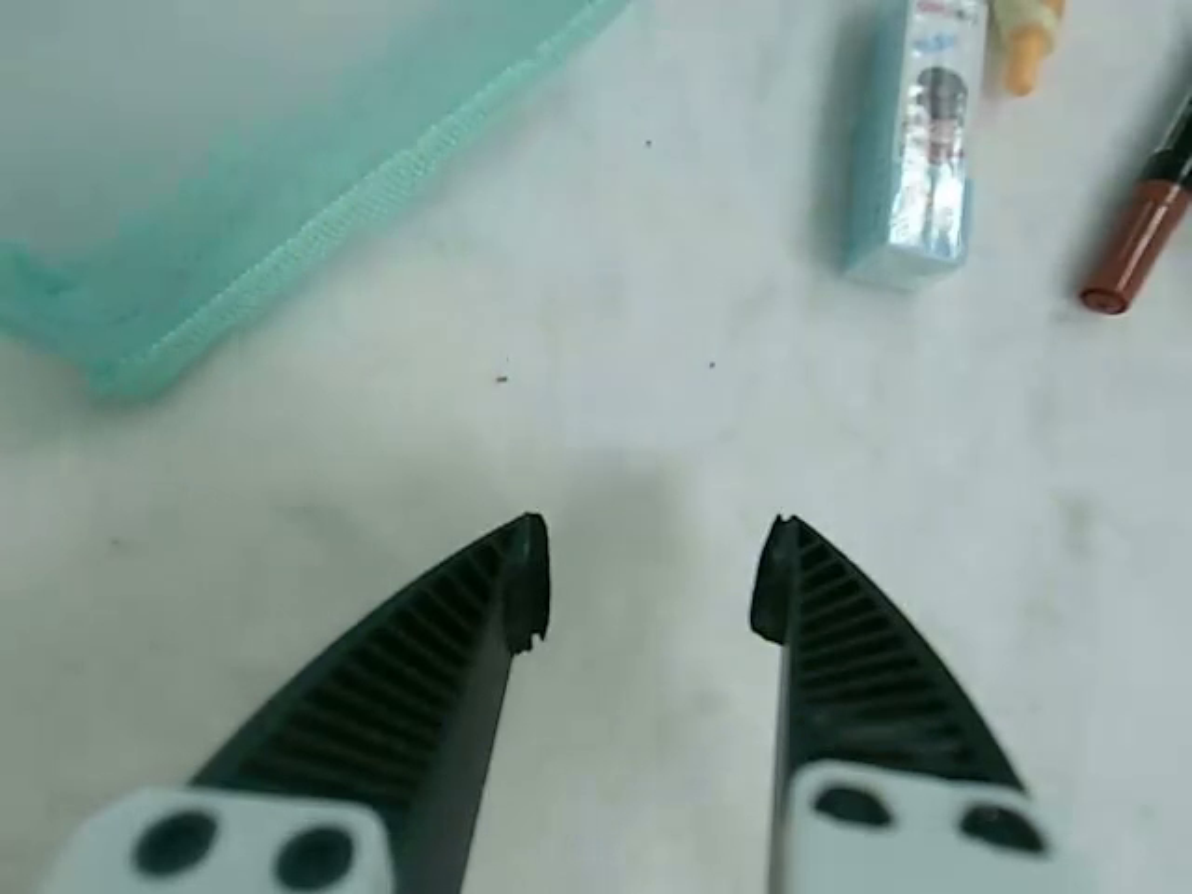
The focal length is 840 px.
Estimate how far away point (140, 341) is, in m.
0.17
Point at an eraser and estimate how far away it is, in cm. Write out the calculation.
Pixel: (917, 140)
Opposite edges: (855, 135), (970, 146)
Span in the image = sqrt((970 - 855)^2 + (146 - 135)^2) = 116 px
Physical span: about 2.6 cm
Depth = focal length * physical span / span in the image = 840 * 2.6 / 116 = 18.8 cm
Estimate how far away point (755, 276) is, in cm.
19.0
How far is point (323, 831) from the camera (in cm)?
7.9
